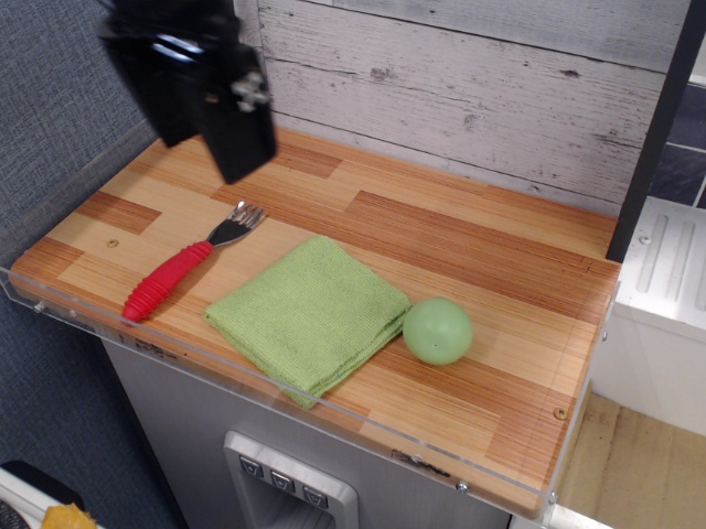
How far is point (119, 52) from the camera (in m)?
0.276
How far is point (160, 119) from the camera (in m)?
0.298
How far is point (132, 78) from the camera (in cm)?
28.2
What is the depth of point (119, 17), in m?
0.255
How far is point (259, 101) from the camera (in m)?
0.251
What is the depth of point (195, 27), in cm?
22.7
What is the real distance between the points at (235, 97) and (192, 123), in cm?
8.3
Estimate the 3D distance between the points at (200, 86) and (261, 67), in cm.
2.6
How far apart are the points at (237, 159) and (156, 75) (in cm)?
6.0
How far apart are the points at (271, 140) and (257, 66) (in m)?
0.033
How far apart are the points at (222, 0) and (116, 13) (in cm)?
4.8
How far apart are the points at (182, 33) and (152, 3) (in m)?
0.020
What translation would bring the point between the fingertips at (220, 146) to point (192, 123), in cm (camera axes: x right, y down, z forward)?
-1.6, -1.3, 1.6
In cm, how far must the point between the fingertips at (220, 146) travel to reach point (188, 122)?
2.6
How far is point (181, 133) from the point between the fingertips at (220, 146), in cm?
2.6
